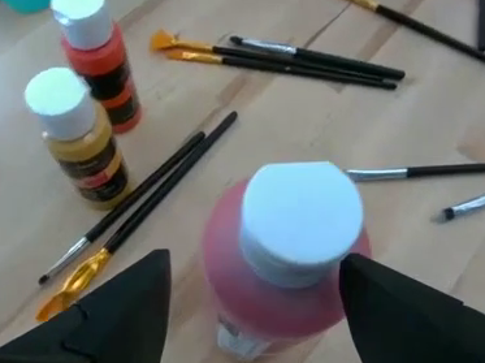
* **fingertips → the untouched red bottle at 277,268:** 0.7 centimeters
